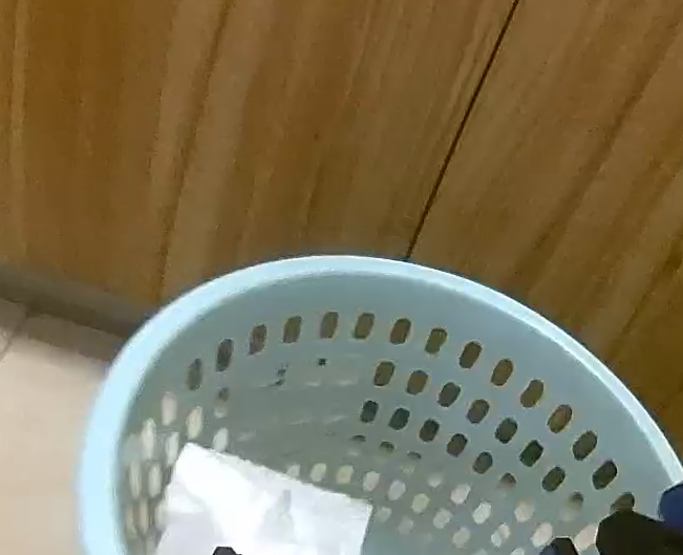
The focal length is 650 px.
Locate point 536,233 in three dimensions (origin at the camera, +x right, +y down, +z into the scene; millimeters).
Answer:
(122, -30, 395)

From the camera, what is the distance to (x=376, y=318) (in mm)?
348

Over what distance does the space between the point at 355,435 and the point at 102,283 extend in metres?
0.233

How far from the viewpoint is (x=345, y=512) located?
29.1 cm

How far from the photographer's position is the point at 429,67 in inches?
13.70

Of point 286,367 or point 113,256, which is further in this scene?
point 113,256

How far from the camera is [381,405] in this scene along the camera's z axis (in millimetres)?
381

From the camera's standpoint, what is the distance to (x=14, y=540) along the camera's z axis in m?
0.414

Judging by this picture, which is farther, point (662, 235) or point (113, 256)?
point (113, 256)

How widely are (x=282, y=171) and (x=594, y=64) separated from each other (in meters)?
0.197

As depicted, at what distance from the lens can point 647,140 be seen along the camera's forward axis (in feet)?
1.130

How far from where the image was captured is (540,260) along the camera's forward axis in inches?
15.97

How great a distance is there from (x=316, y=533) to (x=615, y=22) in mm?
305

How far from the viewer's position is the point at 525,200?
0.385 meters

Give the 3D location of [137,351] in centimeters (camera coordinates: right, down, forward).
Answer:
(-8.2, 2.8, 25.0)

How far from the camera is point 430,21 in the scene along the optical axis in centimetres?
33.3

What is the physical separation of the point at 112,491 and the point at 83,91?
0.286 m

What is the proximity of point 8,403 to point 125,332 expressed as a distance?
0.131 metres

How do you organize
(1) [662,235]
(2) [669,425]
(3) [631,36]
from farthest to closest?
(2) [669,425], (1) [662,235], (3) [631,36]

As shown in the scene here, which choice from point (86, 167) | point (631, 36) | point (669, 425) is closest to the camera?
point (631, 36)

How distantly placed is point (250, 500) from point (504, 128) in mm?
245

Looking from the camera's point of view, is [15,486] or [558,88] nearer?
[558,88]

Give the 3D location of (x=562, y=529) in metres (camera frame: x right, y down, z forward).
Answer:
(0.125, 0.140, 0.329)
